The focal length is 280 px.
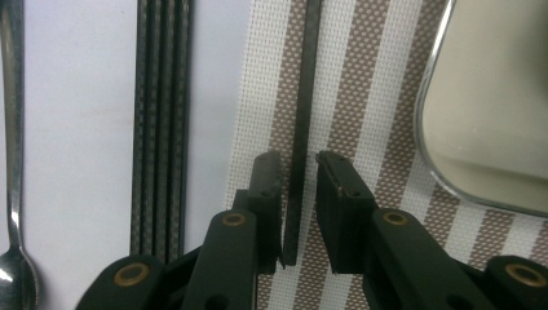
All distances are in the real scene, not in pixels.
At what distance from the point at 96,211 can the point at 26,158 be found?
3.7 cm

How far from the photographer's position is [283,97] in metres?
0.11

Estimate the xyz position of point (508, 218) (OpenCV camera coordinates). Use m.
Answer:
(0.094, 0.025, 0.112)

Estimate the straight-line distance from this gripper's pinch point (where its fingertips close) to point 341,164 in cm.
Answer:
3.1

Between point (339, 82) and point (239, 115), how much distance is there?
0.131 feet

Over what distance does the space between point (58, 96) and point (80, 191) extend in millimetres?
41

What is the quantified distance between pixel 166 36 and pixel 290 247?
0.10m

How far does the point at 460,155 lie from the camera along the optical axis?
10.6 cm

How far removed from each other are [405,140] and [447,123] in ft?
0.05

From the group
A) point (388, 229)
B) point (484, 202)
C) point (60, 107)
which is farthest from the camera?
point (60, 107)

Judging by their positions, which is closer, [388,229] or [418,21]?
[388,229]

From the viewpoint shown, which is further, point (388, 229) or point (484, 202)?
point (484, 202)

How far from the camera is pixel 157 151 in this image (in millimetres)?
114

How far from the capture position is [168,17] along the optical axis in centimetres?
10.2

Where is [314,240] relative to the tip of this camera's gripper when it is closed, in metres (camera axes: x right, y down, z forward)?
(0.009, 0.030, 0.007)

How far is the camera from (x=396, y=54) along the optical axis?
0.10m

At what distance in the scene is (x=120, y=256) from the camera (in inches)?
5.03

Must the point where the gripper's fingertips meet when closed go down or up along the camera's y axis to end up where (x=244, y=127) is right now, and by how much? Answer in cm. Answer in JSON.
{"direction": "up", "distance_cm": 1.8}

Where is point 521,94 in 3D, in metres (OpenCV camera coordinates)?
(0.089, -0.022, 0.100)

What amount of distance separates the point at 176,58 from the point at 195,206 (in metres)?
0.06

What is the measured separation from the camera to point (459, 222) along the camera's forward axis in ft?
0.37

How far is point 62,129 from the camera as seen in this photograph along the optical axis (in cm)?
11.6

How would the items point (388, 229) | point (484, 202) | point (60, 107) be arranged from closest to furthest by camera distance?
point (388, 229), point (484, 202), point (60, 107)

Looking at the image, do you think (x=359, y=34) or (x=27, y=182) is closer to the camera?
(x=359, y=34)

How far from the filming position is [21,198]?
125mm

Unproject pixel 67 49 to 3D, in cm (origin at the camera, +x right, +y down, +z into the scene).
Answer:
(-8.1, -4.2, 10.9)

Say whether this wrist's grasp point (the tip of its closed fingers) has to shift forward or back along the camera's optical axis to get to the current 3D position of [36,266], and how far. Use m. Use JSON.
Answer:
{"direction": "forward", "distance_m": 0.020}
